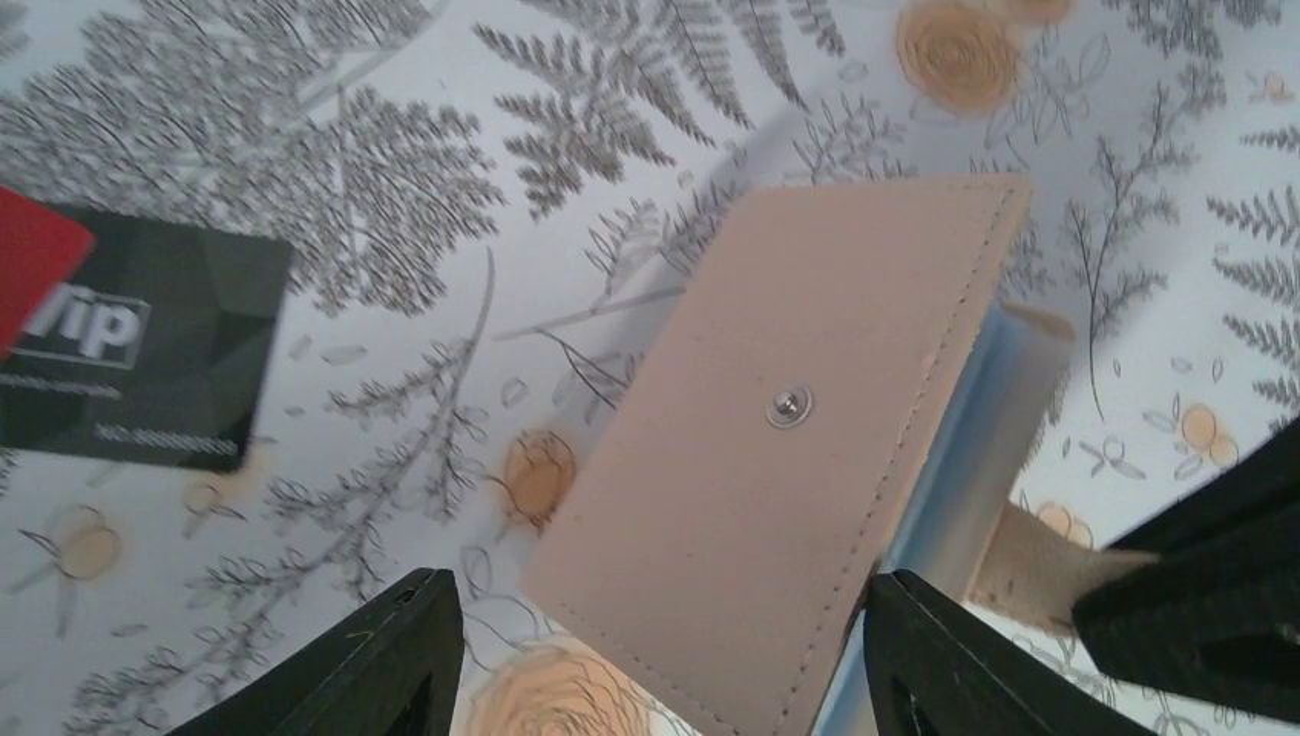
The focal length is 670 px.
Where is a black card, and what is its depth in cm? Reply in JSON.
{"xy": [132, 368], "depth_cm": 14.2}
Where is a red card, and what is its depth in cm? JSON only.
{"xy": [46, 244], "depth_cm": 14.4}
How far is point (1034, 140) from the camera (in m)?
0.20
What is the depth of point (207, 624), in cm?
13.6
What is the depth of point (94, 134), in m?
0.15
